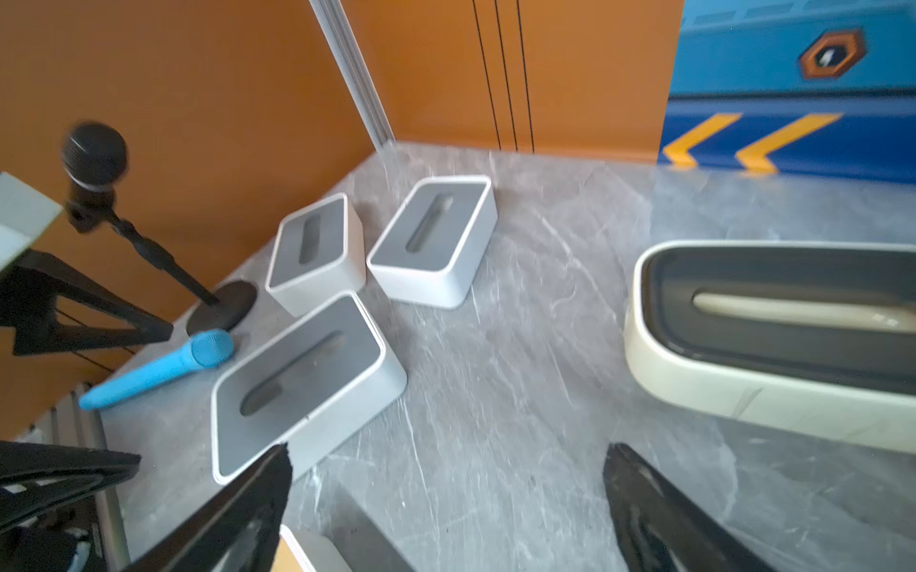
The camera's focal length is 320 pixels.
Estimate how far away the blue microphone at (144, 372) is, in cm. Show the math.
Physical size ≈ 22.9 cm
Opposite edges: (82, 396), (232, 340)
Size in pixels = √((232 − 82)² + (396 − 340)²) = 160 px
Depth = focal length × physical size / size in pixels = 320 × 22.9 / 160 = 45.8 cm
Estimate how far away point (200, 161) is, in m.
0.56
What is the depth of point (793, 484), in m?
0.22
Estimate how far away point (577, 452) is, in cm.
26.7
